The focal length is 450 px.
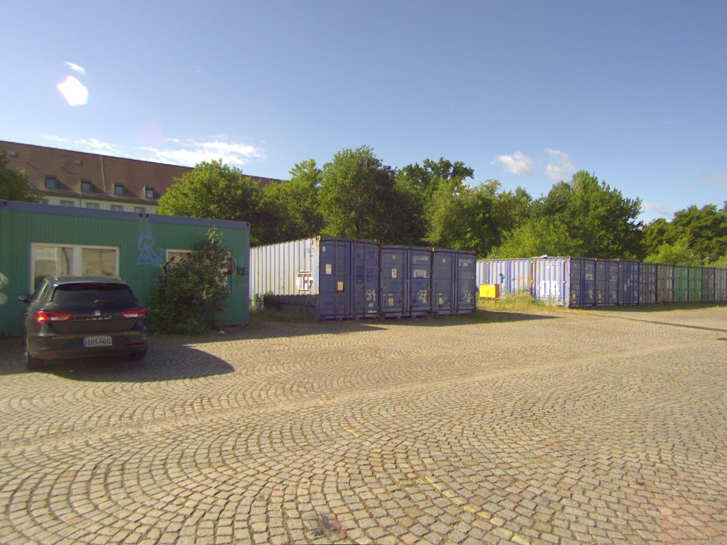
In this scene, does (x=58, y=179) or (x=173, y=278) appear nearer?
(x=173, y=278)

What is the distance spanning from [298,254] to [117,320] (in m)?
8.98

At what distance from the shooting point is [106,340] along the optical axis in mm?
6619

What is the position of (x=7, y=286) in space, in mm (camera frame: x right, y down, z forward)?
(-8033, 308, 9687)

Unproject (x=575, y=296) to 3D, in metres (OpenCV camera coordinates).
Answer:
(10.87, 1.22, 23.64)

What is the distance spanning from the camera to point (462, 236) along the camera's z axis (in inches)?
2050

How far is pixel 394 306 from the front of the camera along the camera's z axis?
16294 mm

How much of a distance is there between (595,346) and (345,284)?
751 cm

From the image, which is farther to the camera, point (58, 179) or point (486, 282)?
point (58, 179)

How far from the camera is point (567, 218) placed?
184 feet

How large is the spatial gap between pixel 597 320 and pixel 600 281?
10041 millimetres

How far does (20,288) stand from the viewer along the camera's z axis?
32.2 feet

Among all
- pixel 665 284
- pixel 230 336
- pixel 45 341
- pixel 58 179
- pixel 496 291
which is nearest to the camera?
pixel 45 341

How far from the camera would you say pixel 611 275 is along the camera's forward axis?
2595 cm

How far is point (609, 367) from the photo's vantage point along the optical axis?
805 cm

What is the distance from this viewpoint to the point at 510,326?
13.8 m

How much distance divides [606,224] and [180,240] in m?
64.0

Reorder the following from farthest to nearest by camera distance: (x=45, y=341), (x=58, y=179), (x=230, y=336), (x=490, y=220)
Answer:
(x=58, y=179)
(x=490, y=220)
(x=230, y=336)
(x=45, y=341)

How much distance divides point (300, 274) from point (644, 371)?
405 inches

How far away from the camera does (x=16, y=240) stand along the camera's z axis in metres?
9.79

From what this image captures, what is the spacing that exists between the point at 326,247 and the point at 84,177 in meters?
61.3

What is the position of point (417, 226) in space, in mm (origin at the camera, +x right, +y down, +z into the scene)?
(4998, -4092, 42127)
